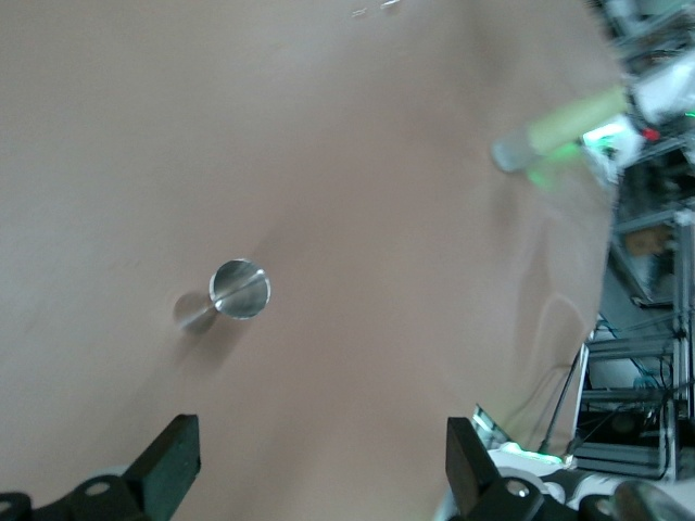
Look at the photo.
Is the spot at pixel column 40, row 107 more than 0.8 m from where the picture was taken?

Nope.

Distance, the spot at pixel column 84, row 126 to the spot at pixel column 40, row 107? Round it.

About 0.03 m.

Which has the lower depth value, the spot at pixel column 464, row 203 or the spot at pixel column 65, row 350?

The spot at pixel column 65, row 350.

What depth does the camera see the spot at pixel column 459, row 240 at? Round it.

About 0.70 m.

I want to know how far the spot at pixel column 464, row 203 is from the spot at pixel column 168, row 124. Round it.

About 0.49 m.

